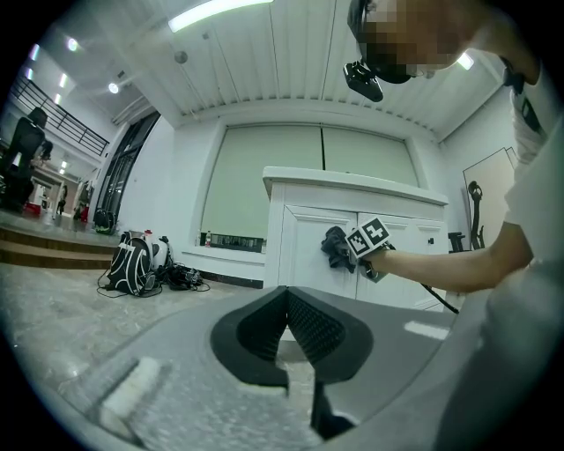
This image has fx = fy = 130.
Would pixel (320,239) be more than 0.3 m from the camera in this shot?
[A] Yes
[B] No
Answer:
A
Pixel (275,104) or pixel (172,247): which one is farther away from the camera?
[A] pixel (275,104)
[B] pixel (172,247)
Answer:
A
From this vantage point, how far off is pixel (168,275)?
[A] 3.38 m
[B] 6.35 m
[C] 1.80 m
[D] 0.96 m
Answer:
D
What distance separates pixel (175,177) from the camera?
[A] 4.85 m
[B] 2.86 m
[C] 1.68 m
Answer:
C
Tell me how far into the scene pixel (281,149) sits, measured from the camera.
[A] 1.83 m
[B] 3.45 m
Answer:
A
